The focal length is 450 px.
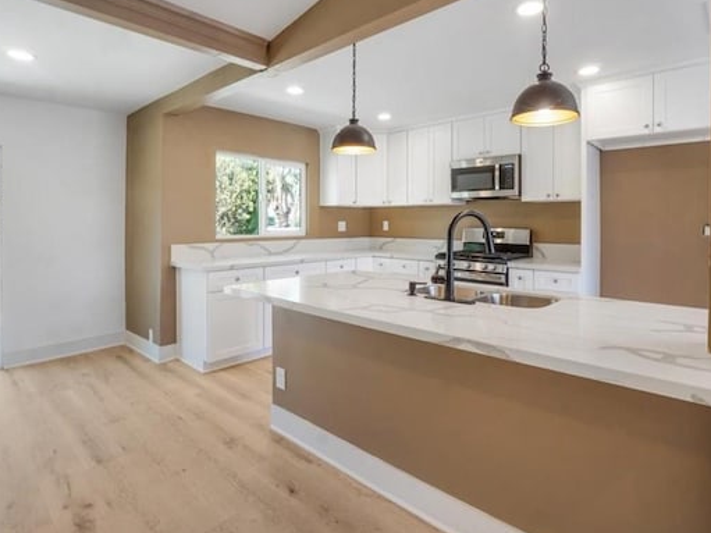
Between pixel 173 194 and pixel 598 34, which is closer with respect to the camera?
pixel 598 34

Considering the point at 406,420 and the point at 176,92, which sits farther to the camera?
the point at 176,92

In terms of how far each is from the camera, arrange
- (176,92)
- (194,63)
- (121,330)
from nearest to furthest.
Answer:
(194,63) → (176,92) → (121,330)

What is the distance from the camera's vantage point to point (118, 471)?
7.90 feet

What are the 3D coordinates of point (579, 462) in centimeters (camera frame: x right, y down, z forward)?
(76, 67, 149)

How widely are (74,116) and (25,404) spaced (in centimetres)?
269

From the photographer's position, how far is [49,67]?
330 cm

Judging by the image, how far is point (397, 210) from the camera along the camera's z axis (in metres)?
5.86

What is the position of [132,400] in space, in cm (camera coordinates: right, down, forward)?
(-164, 99, 335)

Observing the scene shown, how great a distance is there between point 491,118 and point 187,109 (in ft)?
9.46

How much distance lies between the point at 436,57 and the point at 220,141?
8.08ft

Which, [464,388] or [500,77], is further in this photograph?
[500,77]

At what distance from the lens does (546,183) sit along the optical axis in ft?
13.4

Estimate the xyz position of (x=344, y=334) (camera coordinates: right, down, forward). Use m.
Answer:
(-0.06, 0.36, 2.33)

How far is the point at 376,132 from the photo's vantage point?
17.7 feet

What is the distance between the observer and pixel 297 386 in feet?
8.64

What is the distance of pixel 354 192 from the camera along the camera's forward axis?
538 cm

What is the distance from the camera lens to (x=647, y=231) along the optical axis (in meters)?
3.64

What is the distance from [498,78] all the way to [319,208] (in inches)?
109

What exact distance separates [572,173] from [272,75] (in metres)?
2.71

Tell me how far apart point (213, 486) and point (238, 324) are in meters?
1.98

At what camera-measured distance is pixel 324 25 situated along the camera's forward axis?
2.37m

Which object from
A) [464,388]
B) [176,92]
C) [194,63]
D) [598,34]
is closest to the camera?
[464,388]
